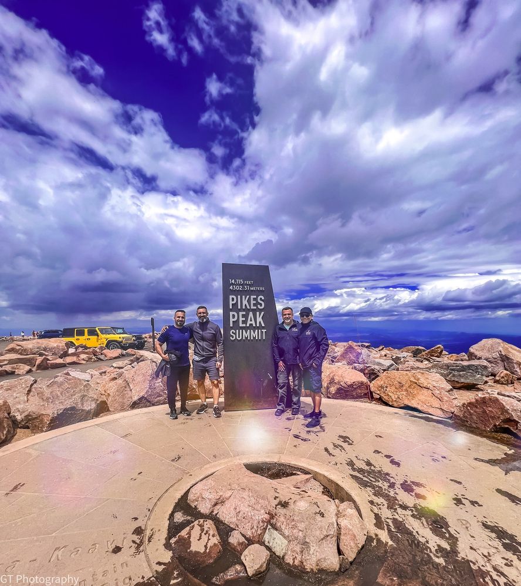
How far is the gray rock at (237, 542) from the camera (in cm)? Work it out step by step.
Edges: (230, 533), (247, 546)
True size ≈ 18.4 cm
Size in the image = √((247 - 230)² + (546 - 533)²) = 21 px
Focal length ≈ 260 px
Depth = focal length × true size / size in the image = 260 × 18.4 / 21 = 227.8 cm
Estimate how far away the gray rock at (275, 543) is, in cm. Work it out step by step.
Edges: (265, 532), (285, 552)
True size ≈ 23.6 cm
Size in the image = √((285 - 265)² + (552 - 532)²) = 28 px
Depth = focal length × true size / size in the image = 260 × 23.6 / 28 = 219.1 cm
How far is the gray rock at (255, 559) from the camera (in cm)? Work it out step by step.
Edges: (255, 543), (255, 577)
True size ≈ 26.2 cm
Size in the image = 577 - 543 = 34 px
Depth = focal length × true size / size in the image = 260 × 26.2 / 34 = 200.4 cm
